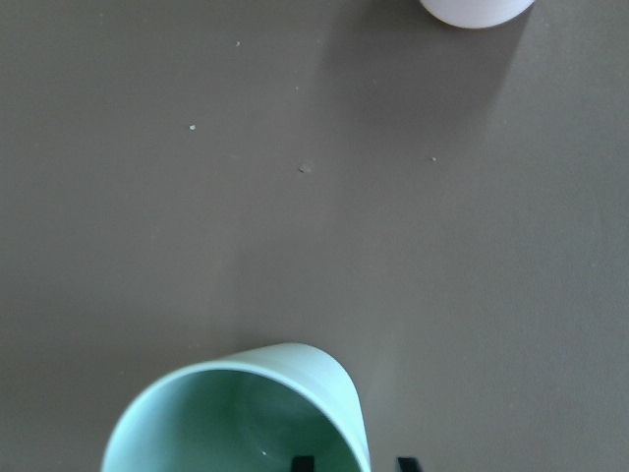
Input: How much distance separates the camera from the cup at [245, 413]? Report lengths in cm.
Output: Depth: 20 centimetres.
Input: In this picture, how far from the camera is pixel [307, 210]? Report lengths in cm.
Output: About 21 centimetres.
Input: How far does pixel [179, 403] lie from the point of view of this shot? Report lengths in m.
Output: Somewhere near 0.15 metres.
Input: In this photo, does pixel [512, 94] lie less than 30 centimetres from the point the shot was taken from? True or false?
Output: true
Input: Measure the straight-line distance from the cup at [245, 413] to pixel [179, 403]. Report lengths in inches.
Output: It's about 2 inches.
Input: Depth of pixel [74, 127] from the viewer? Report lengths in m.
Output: Looks like 0.23 metres.
